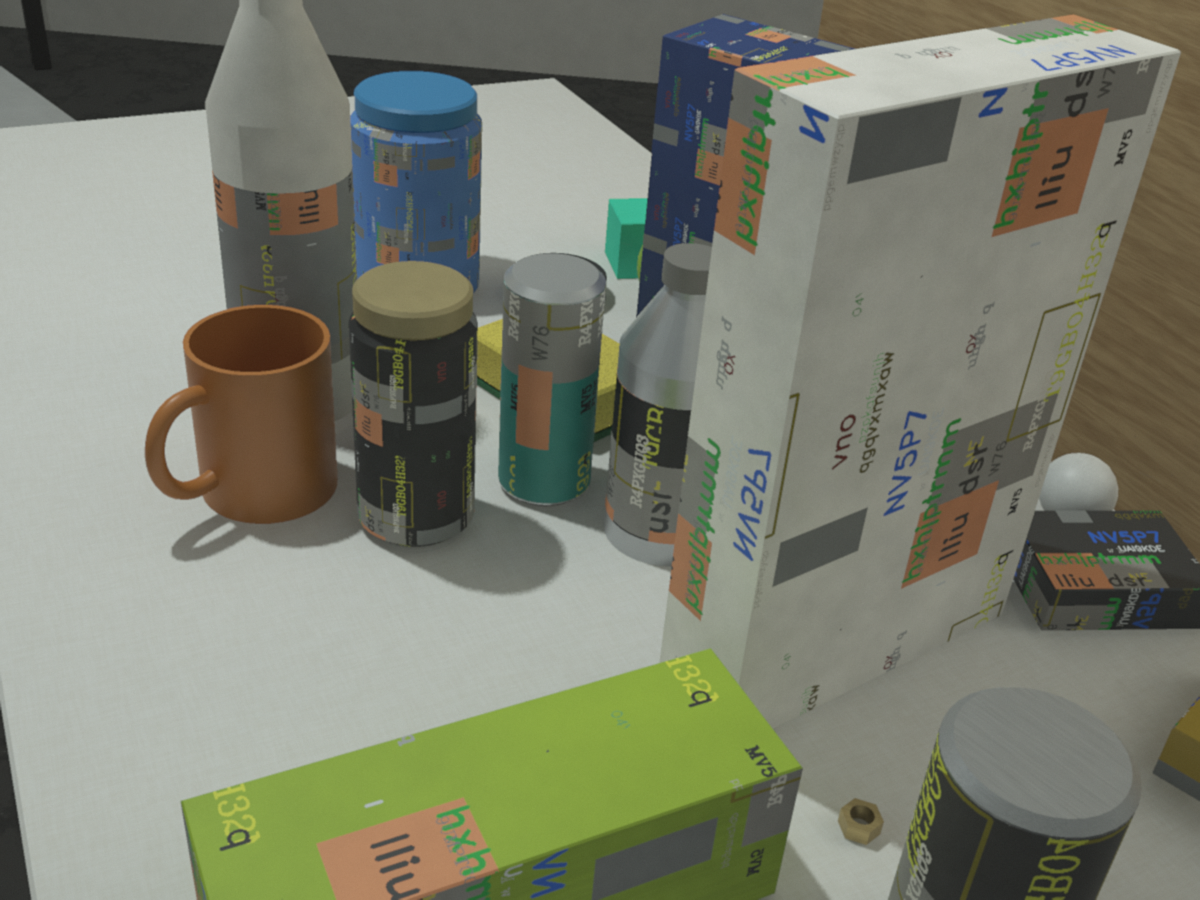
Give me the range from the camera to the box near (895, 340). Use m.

Looks like 0.499 m.

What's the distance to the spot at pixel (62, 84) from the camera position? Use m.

About 3.439 m.

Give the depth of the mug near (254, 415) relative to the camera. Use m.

The camera is 0.659 m from the mug near (254, 415).

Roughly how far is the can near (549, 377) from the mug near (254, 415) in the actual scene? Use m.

The distance is about 0.151 m.

